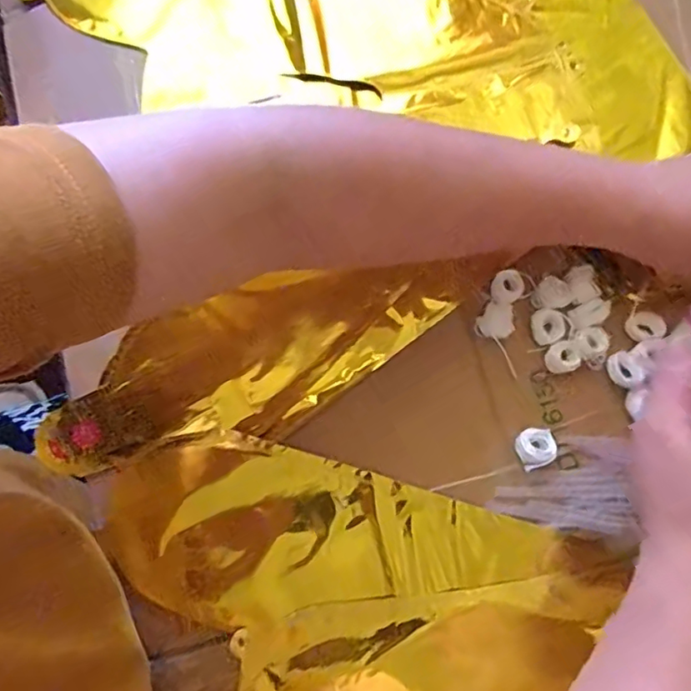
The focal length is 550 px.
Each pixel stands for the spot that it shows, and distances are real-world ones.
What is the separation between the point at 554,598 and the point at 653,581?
0.247 ft

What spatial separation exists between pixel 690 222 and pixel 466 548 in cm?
22.6

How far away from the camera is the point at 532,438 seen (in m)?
0.330

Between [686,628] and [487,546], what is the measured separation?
108 millimetres

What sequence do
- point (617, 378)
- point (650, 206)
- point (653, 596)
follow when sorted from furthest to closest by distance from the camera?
point (617, 378)
point (650, 206)
point (653, 596)

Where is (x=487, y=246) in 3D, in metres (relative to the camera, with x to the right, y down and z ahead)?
(0.083, -0.058, 0.320)

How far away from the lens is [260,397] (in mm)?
343

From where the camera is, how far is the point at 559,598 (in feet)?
1.062

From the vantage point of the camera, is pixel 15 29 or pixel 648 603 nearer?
pixel 648 603

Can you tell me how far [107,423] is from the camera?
338mm

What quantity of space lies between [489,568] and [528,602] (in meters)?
0.030

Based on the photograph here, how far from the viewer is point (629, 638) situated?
0.848 ft

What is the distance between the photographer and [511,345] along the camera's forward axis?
0.347 meters

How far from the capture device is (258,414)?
1.120 feet

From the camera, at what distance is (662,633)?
248 mm

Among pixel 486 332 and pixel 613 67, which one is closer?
pixel 486 332

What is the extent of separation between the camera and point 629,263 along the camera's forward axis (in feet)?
1.121

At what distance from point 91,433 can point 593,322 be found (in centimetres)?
32.1

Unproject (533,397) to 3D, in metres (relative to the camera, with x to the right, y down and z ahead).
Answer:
(0.119, 0.033, 0.346)

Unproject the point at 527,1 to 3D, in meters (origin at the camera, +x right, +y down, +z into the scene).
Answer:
(0.131, -0.249, 0.394)

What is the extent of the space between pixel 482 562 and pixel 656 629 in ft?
0.318

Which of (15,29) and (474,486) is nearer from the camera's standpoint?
(474,486)

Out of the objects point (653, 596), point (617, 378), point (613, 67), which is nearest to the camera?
point (653, 596)
